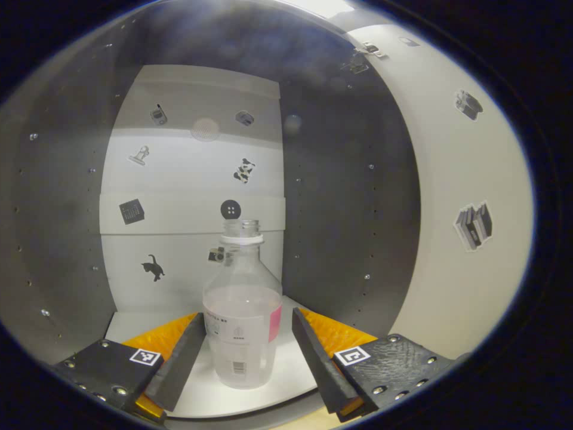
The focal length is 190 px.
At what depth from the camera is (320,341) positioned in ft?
0.307

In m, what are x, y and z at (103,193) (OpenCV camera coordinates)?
(-0.302, -0.046, 0.208)

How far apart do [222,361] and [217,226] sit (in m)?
0.263

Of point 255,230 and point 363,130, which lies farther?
point 363,130

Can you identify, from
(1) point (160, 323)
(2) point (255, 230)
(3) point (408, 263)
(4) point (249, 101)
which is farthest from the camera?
(4) point (249, 101)

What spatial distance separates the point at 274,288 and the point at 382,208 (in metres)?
0.177

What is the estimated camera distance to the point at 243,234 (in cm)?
12.7

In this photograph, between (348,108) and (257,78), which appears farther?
(257,78)

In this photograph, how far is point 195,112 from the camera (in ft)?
0.990

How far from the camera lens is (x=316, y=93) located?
302 millimetres

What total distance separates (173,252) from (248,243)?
0.239m

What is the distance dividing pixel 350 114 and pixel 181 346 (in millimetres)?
360

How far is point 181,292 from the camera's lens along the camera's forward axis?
0.962 ft

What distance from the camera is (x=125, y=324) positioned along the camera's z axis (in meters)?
0.182

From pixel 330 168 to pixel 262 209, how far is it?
0.164 meters

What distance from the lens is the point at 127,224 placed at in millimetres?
237

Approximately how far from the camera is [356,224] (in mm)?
262

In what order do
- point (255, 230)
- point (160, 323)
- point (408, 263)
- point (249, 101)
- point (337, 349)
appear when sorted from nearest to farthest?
point (337, 349), point (255, 230), point (408, 263), point (160, 323), point (249, 101)

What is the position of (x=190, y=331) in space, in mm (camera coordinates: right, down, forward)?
(-62, 93, 96)

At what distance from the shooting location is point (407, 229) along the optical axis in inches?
7.57

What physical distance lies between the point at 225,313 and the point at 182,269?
238 millimetres

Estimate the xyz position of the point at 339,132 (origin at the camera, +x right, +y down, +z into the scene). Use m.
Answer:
(0.093, -0.150, 0.276)

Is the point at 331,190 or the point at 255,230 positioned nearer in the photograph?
the point at 255,230
